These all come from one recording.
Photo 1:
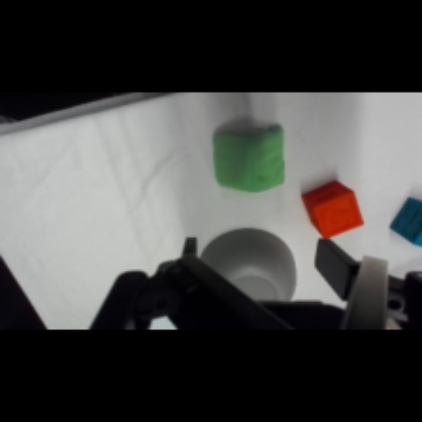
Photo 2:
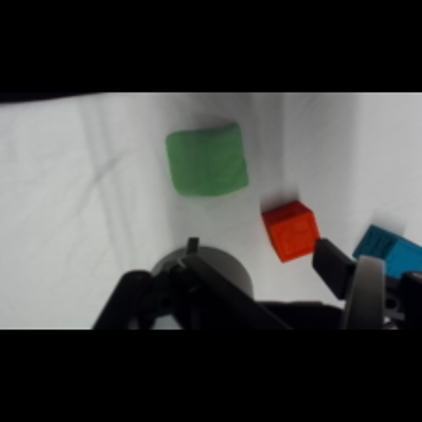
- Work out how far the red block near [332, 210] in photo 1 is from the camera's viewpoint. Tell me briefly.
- About 0.31 metres from the camera.
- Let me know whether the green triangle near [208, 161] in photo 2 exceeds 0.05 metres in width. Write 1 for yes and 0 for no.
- 1
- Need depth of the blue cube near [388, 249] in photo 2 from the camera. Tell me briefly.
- Around 0.30 metres.
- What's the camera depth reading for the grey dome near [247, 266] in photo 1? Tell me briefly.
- 0.34 metres or so.
